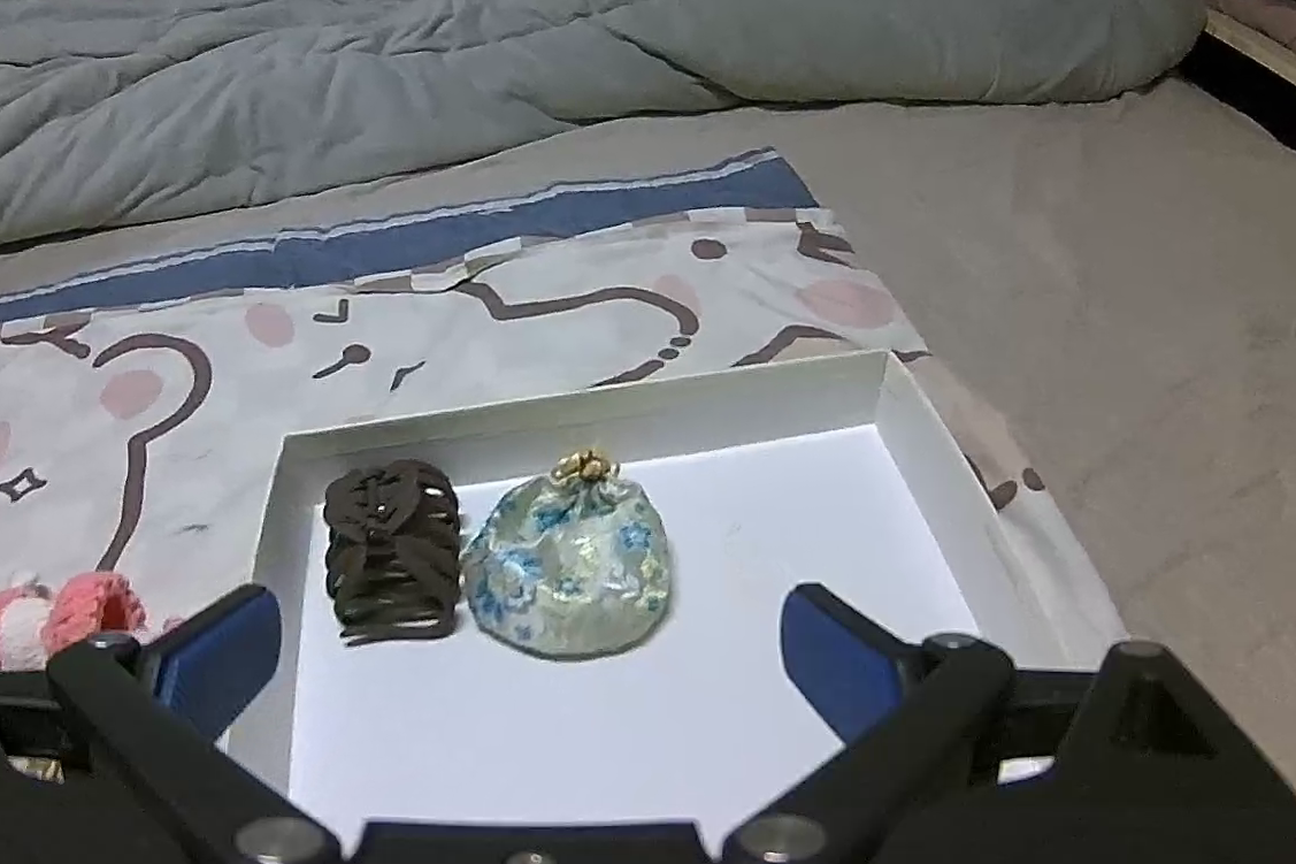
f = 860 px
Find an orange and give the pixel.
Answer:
Not in view.
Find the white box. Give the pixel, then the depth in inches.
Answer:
(935, 442), 14.6 in
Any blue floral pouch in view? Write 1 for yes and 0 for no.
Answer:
1
